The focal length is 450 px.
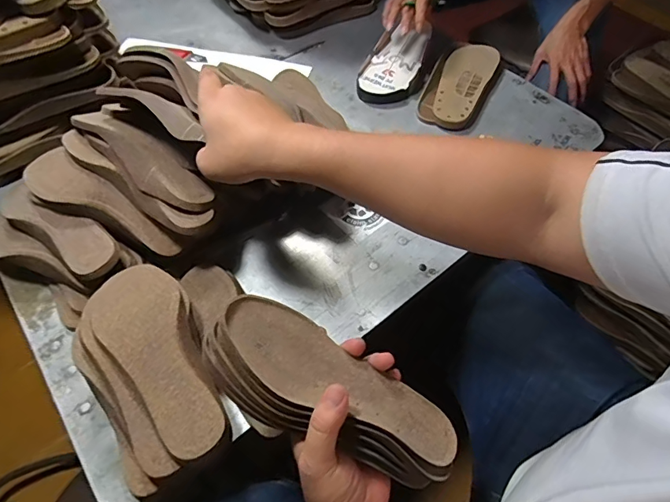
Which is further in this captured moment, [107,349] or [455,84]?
[455,84]

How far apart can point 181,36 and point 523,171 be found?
86.0 cm

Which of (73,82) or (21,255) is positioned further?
(73,82)

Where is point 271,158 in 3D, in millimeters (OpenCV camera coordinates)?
(-60, -91, 439)

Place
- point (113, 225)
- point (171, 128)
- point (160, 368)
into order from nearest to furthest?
point (160, 368)
point (171, 128)
point (113, 225)

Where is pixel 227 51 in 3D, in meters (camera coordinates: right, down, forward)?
(-0.219, -0.416, 0.932)

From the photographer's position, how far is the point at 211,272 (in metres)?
0.599

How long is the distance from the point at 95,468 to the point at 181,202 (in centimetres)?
29.4

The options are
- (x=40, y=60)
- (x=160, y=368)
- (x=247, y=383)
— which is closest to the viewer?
(x=247, y=383)

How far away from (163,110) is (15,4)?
306mm

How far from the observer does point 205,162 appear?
0.469 meters

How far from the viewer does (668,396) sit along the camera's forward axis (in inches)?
10.44

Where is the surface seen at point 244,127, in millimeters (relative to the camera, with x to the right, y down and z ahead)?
(-87, -123, 444)

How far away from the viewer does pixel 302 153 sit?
1.404 feet

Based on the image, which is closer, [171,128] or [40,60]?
[171,128]

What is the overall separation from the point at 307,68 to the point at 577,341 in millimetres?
673

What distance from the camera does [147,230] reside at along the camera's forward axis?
59.5 centimetres

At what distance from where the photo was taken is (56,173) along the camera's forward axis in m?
0.603

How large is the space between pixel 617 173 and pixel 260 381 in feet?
1.050

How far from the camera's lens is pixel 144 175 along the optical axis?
0.570 meters

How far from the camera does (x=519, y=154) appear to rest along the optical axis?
36.1 cm

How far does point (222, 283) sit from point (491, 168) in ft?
1.176

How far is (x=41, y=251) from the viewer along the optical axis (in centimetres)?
61.2
